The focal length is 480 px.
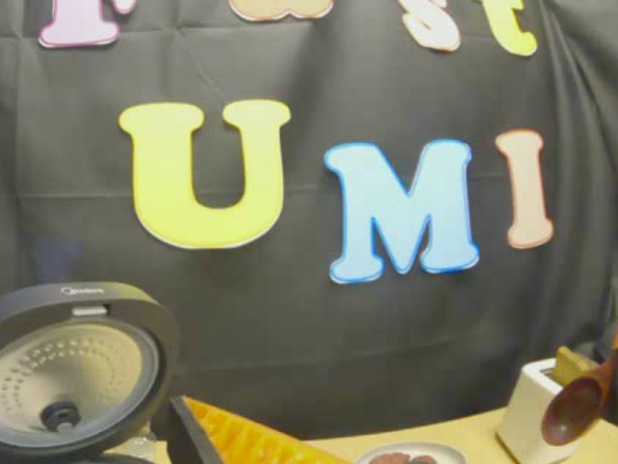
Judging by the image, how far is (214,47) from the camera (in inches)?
37.55

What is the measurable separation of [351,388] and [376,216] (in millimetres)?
409

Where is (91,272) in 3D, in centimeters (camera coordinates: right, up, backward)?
(-41.6, -9.5, -82.7)

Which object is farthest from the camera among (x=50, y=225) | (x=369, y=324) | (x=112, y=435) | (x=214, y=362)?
(x=369, y=324)

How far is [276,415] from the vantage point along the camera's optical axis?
0.93 m

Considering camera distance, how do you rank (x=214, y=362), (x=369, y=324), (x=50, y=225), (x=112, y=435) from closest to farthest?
(x=112, y=435), (x=50, y=225), (x=214, y=362), (x=369, y=324)

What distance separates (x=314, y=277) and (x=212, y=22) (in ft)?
2.21

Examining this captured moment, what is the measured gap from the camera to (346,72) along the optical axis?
3.401 ft

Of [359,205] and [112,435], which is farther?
[359,205]

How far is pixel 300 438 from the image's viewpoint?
37.37 inches

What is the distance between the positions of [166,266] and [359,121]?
0.55m

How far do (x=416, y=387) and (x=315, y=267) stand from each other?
418 millimetres

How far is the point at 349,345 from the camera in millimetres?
981

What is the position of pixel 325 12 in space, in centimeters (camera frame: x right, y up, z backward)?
(9.3, 57.9, -104.0)

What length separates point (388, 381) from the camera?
39.60 inches

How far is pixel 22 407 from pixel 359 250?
2.411ft

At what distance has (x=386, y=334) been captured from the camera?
1007 millimetres

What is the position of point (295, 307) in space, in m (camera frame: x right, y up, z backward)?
(-0.020, -0.169, -0.950)

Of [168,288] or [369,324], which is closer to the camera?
[168,288]

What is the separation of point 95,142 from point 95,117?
0.210ft

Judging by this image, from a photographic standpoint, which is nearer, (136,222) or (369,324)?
(136,222)

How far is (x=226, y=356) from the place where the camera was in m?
0.90

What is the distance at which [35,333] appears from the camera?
0.36 metres
